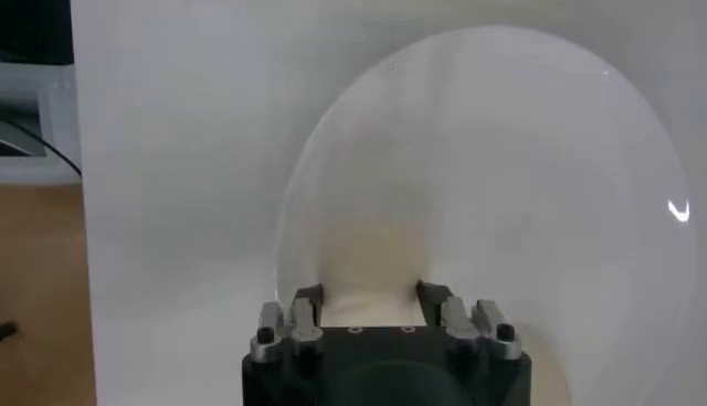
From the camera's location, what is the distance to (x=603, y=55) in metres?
0.28

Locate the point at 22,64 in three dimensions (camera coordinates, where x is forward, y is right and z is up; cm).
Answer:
(65.3, -60.4, 26.3)

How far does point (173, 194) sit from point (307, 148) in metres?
0.09

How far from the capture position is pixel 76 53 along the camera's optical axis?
0.733ft

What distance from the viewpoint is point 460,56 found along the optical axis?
24.0cm

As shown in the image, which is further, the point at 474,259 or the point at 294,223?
the point at 474,259

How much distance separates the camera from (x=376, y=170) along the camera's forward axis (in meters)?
0.25

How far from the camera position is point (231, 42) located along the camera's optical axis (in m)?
0.24

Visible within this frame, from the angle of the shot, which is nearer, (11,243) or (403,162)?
(403,162)

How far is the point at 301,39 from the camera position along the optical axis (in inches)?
9.53

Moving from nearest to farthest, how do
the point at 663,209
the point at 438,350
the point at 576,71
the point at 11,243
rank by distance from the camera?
1. the point at 438,350
2. the point at 576,71
3. the point at 663,209
4. the point at 11,243

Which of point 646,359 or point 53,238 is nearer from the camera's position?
point 646,359

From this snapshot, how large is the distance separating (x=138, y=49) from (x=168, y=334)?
0.19 metres

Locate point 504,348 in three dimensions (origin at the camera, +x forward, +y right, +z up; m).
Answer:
(0.149, 0.061, -0.057)

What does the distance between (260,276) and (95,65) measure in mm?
168

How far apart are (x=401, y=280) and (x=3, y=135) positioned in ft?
2.64

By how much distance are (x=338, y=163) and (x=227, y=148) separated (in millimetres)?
74

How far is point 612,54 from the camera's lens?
276 millimetres

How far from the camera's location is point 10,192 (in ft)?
2.80

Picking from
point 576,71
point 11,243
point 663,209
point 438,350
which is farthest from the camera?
point 11,243

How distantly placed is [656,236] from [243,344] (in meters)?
0.32

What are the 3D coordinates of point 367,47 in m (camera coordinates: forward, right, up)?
(0.249, 0.007, 0.111)

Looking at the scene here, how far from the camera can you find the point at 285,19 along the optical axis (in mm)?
240
